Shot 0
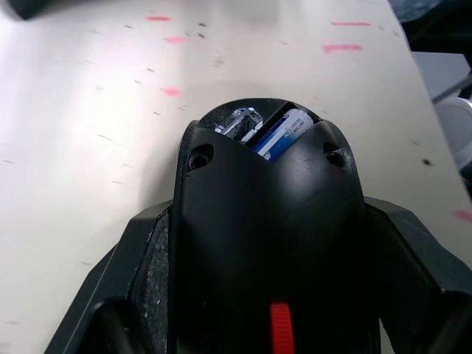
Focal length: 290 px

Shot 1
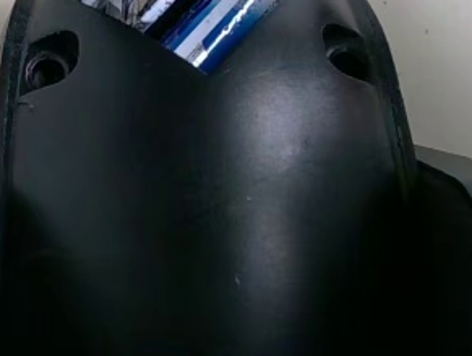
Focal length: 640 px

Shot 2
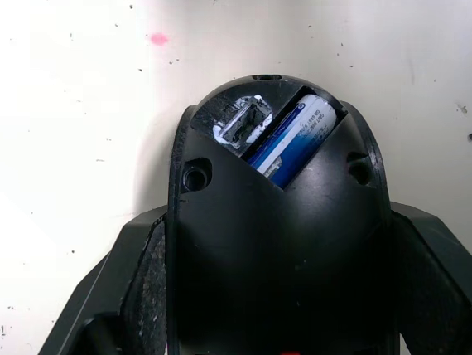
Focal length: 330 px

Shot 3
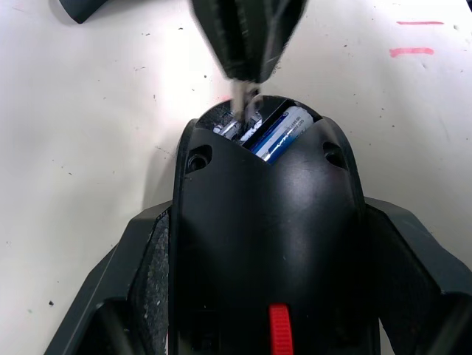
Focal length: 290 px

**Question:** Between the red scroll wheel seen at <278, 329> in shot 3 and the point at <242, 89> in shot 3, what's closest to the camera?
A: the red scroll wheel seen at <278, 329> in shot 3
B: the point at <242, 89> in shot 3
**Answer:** A

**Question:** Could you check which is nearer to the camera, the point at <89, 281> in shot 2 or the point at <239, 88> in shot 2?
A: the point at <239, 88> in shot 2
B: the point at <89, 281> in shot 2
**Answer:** B

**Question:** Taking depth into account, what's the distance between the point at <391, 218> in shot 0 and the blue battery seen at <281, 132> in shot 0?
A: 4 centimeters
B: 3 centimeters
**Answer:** A

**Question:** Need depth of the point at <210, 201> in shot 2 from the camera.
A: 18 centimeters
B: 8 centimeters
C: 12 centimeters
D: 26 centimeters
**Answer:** B

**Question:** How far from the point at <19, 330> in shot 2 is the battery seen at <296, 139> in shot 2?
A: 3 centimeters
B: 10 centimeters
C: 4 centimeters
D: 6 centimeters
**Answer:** B

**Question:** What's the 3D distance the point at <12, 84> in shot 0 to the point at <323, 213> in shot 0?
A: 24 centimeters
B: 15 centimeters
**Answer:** B

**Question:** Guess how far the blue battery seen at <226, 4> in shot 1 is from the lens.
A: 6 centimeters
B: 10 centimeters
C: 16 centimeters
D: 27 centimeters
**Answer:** B

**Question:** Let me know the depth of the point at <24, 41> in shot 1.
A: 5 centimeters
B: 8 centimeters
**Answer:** B

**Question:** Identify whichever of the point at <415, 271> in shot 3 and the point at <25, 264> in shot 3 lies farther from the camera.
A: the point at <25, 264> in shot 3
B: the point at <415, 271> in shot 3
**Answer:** A

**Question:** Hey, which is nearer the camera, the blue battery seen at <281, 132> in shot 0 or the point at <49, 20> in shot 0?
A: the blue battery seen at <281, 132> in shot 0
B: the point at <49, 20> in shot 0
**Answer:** A

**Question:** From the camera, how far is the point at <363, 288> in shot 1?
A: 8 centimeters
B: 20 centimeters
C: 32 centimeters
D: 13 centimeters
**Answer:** A

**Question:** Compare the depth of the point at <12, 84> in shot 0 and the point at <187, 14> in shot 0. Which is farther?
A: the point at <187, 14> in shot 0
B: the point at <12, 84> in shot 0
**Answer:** A

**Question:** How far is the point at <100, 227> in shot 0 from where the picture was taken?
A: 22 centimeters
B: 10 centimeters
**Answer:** B

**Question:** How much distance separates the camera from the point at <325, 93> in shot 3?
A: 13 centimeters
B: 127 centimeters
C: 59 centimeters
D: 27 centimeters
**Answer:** A

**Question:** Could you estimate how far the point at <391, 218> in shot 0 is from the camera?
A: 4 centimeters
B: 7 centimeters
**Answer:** B

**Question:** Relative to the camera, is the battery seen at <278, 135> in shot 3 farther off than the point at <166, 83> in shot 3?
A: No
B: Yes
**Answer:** A

